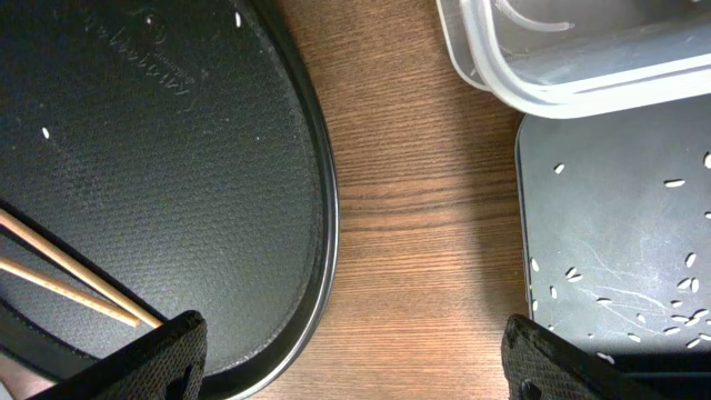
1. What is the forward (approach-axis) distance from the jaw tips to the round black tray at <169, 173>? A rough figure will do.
Approximately 136 mm.
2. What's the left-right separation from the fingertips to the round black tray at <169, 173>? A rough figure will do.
Left by 114 mm.
